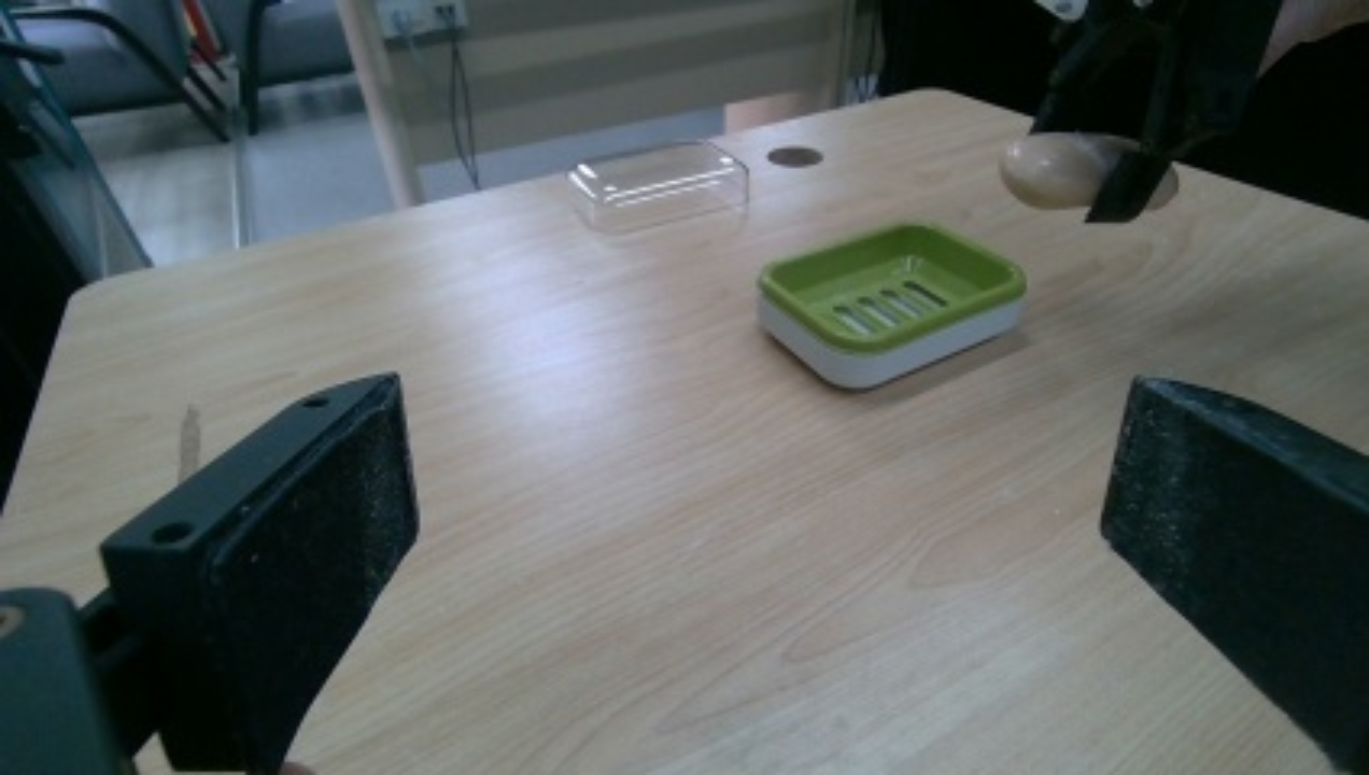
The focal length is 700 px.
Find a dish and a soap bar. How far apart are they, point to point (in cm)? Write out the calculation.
Dish: pixel (892, 298), depth ≈ 39.8 cm
Soap bar: pixel (1067, 166), depth ≈ 34.7 cm
Gap across the image ≈ 9.4 cm
Depth gap = 39.8 − 34.7 = 5.1 cm
Distance = √(gap across the image² + depth gap²) = √(9.4² + 5.1²) = 10.7 cm
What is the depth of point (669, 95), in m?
1.618
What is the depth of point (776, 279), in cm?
39.1
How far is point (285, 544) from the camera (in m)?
0.066
